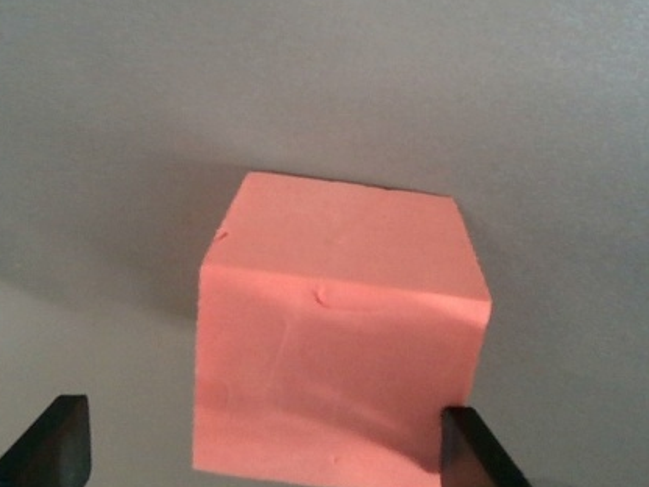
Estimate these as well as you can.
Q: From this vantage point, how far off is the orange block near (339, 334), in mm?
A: 137 mm
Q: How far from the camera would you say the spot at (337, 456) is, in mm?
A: 150 mm
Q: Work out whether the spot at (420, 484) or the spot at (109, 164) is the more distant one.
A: the spot at (109, 164)
